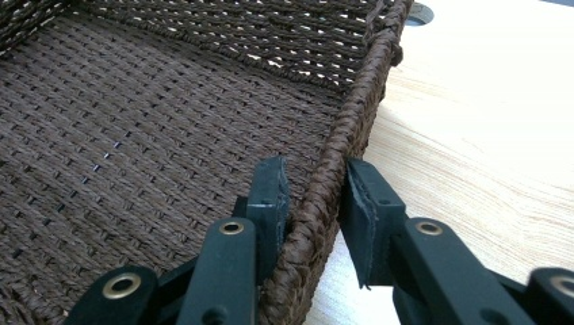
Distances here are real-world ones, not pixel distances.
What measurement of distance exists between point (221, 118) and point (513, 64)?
0.275 metres

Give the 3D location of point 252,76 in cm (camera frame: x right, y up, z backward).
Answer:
(-3.0, 7.5, -25.7)

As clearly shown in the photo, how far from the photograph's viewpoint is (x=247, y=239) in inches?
2.61

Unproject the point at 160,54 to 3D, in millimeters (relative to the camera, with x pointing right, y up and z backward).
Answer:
(-118, 100, -273)

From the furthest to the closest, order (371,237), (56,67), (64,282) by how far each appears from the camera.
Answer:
(56,67) → (64,282) → (371,237)

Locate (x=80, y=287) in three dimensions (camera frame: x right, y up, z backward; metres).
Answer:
(-0.119, -0.072, -0.168)

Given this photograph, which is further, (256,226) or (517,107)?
(517,107)

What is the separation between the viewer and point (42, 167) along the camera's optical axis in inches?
8.40

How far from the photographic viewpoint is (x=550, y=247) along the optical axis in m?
0.185

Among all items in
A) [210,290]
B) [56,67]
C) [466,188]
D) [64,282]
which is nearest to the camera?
[210,290]

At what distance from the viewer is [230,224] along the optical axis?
71 millimetres

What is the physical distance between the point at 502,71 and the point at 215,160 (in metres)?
0.273

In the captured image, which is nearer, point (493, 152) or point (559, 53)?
point (493, 152)

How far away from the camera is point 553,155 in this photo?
0.726 ft

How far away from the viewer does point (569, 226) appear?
0.192 metres

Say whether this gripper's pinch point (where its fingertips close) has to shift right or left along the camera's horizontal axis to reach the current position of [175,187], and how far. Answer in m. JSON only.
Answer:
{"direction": "left", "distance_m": 0.085}

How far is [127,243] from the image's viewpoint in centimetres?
18.2

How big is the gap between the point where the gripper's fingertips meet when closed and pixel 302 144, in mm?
108

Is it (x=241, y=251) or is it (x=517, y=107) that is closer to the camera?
(x=241, y=251)

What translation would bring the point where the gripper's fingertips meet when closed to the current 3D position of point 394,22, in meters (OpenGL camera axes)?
(0.048, 0.081, -0.042)

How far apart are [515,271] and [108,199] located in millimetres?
265

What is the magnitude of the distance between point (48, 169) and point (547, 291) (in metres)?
0.272

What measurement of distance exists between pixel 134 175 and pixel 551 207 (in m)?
0.290

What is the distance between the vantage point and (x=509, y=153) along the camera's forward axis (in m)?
0.224

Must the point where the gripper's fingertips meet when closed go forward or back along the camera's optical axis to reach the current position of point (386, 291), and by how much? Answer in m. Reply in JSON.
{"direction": "forward", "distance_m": 0.065}

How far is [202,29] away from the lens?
265 mm

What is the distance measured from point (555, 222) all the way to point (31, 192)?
0.356 meters
